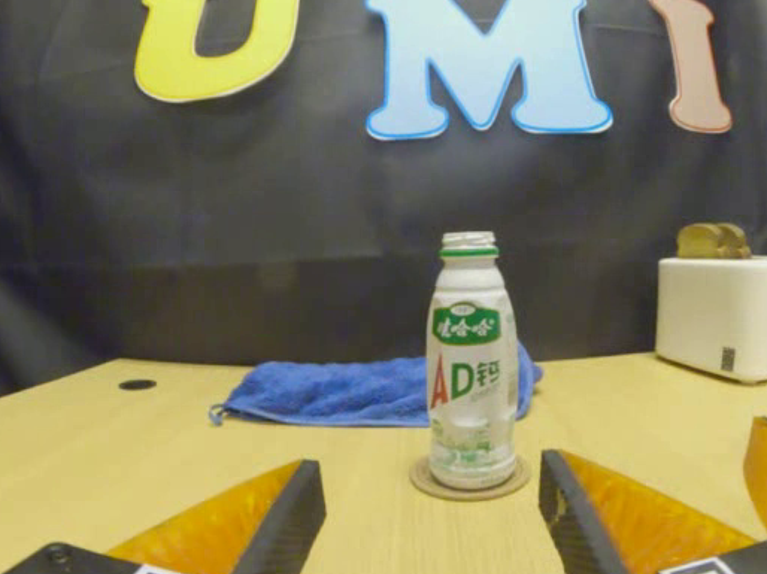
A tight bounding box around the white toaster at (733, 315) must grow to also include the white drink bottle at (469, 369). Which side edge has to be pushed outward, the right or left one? left
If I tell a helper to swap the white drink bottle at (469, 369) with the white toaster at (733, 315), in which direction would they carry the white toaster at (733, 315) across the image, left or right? left
